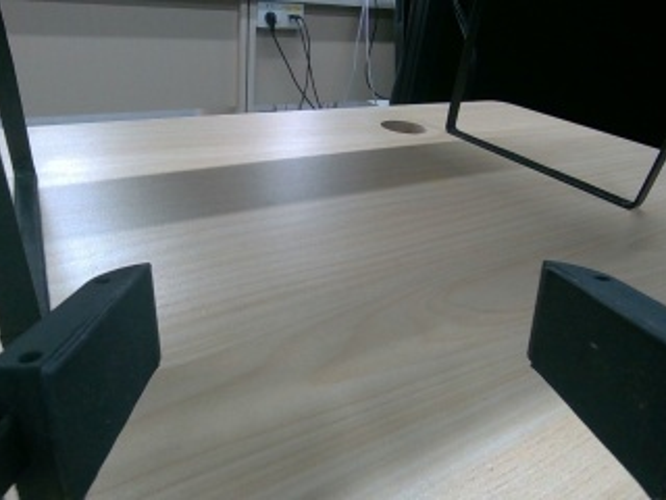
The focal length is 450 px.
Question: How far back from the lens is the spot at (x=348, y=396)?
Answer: 19.5 cm

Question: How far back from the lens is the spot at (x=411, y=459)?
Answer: 17.2 cm

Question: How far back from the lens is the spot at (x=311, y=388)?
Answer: 19.6 cm

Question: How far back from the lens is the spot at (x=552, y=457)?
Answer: 18.2 cm

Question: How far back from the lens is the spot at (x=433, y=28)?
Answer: 134.1 cm

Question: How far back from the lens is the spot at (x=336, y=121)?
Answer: 59.7 cm

